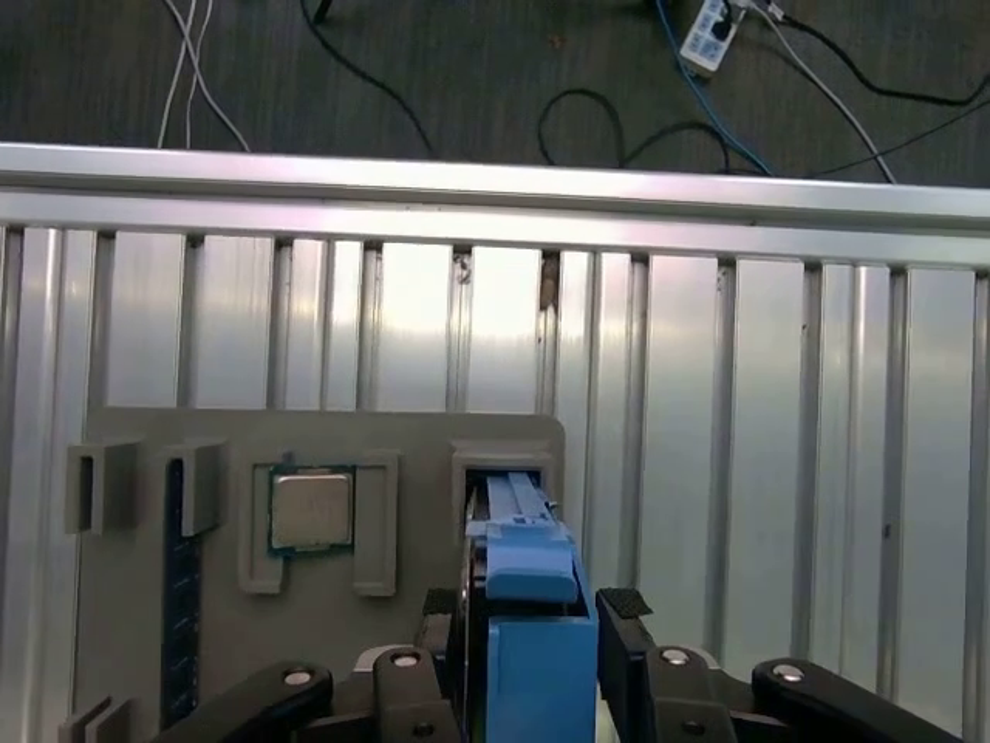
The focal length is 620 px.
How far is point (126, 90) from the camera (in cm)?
112.0
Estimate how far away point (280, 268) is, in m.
0.28
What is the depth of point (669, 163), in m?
1.13
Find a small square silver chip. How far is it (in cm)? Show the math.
Location: (311, 502)
Edge pixels: (271, 510), (351, 510)
Apparent size = 351 - 271 = 80 px
True size: about 3.2 cm
Distance from the camera = focal length * true size / apparent size = 620 * 3.2 / 80 = 24.8 cm
